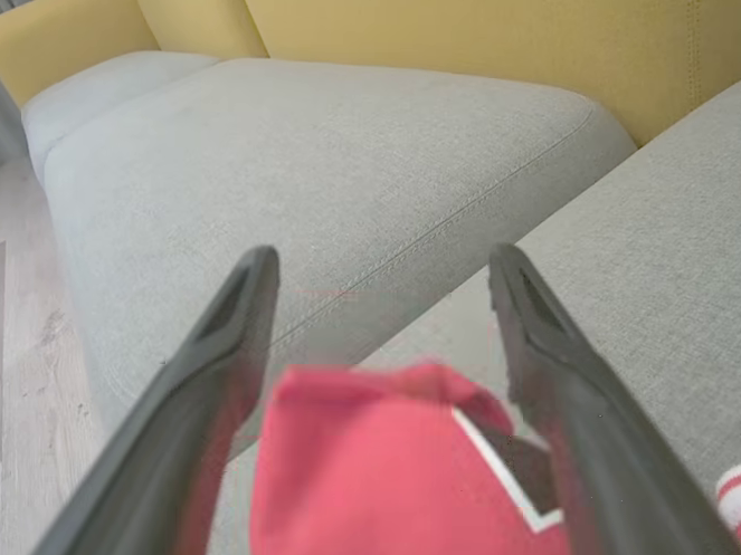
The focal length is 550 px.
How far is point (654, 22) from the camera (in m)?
0.53
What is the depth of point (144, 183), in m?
0.68
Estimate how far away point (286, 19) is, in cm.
119.2
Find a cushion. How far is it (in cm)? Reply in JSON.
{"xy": [377, 170], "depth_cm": 51.5}
